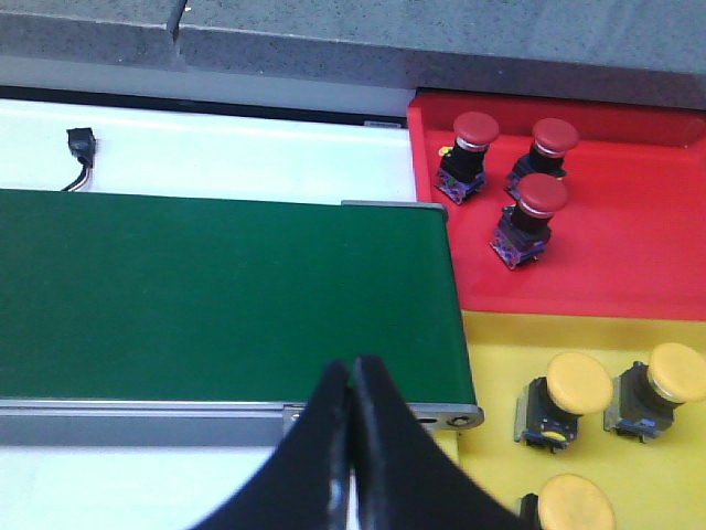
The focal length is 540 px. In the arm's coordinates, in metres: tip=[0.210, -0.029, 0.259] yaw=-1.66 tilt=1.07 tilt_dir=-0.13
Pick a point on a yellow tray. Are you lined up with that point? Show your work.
Yellow tray: at (653, 480)
Where the gripper would land, going straight down: below the image
Offset right in the image ~ 0.206 m
Offset up in the image ~ 0.065 m
Image right, in the arm's axes = (cos(yaw), sin(yaw)) = (cos(-1.66), sin(-1.66)) = (-0.089, -0.996)
Image up, in the arm's axes = (-sin(yaw), cos(yaw)) = (0.996, -0.089)
Move = offset right * image right + offset up * image up = 0.206 * (-0.089, -0.996) + 0.065 * (0.996, -0.089) = (0.046, -0.211) m
New position = tip + move = (0.210, -0.029) + (0.046, -0.211) = (0.256, -0.240) m
Length of the move = sqrt(0.046**2 + (-0.211)**2) = 0.216 m
Lined up (within 0.02 m)? 0.216 >= 0.02, so no
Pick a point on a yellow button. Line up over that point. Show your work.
Yellow button: at (579, 385)
Where the gripper would land, going straight down: below the image
Offset right in the image ~ 0.135 m
Offset up in the image ~ 0.090 m
Image right, in the arm's axes = (cos(yaw), sin(yaw)) = (cos(-1.66), sin(-1.66)) = (-0.089, -0.996)
Image up, in the arm's axes = (-sin(yaw), cos(yaw)) = (0.996, -0.089)
Move = offset right * image right + offset up * image up = 0.135 * (-0.089, -0.996) + 0.090 * (0.996, -0.089) = (0.078, -0.142) m
New position = tip + move = (0.210, -0.029) + (0.078, -0.142) = (0.288, -0.171) m
Length of the move = sqrt(0.078**2 + (-0.142)**2) = 0.162 m
Lined up before the move (within 0.02 m)? 0.162 >= 0.02, so no
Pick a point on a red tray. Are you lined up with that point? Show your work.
Red tray: at (626, 248)
Where the gripper would land, going straight down: below the image
Offset right in the image ~ 0.251 m
Offset up in the image ~ 0.257 m
Image right, in the arm's axes = (cos(yaw), sin(yaw)) = (cos(-1.66), sin(-1.66)) = (-0.089, -0.996)
Image up, in the arm's axes = (-sin(yaw), cos(yaw)) = (0.996, -0.089)
Move = offset right * image right + offset up * image up = 0.251 * (-0.089, -0.996) + 0.257 * (0.996, -0.089) = (0.234, -0.273) m
New position = tip + move = (0.210, -0.029) + (0.234, -0.273) = (0.444, -0.302) m
Length of the move = sqrt(0.234**2 + (-0.273)**2) = 0.360 m
Lined up (within 0.02 m)? 0.360 >= 0.02, so no
